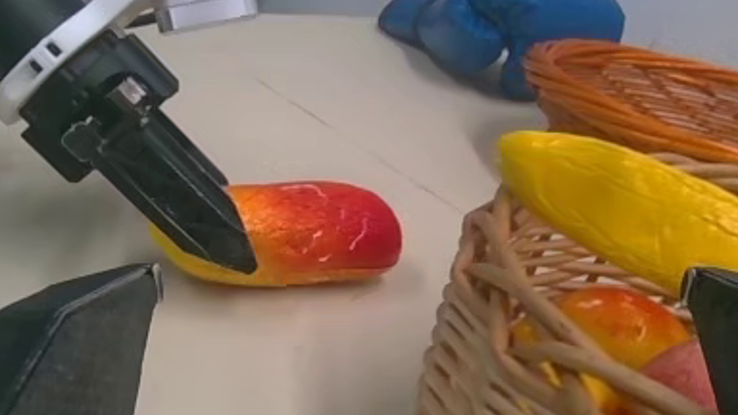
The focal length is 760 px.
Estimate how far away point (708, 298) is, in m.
0.098
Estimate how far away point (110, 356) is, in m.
0.083
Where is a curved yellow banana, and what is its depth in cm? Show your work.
Position in the image: (640, 214)
Edges: (665, 288), (710, 182)
Apparent span = √((710 − 665)² + (288 − 182)²) = 115 px
Real span ≈ 3.5 cm
Distance = focal length × real span / apparent span = 760 × 3.5 / 115 = 23.1 cm
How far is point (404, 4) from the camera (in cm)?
82.2
